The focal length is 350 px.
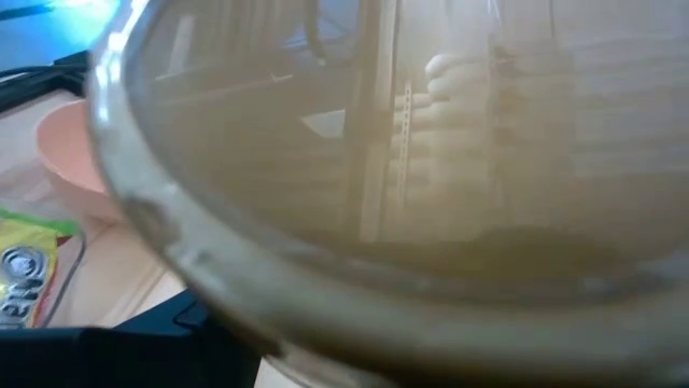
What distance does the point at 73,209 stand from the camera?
0.339 m

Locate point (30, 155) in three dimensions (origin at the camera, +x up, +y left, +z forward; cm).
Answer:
(4.4, 33.1, 36.1)

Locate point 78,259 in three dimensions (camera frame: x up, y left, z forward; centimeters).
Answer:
(-3.7, 16.2, 20.8)

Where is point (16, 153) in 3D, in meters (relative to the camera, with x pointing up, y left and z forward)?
(0.045, 0.340, 0.356)

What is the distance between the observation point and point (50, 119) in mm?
313

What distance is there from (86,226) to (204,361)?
35.8cm

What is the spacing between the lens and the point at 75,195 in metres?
0.293

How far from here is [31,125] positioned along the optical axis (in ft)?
1.270

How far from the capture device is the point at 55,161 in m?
0.311

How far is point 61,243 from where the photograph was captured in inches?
8.34

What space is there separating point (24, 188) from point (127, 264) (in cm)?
12.9

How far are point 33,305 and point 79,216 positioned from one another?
0.158m

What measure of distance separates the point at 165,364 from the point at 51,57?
2.059 feet

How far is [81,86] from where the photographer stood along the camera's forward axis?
0.453m

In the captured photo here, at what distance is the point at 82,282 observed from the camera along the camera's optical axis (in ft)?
0.968

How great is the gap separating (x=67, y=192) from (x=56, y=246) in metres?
0.107

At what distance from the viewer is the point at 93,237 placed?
12.90 inches
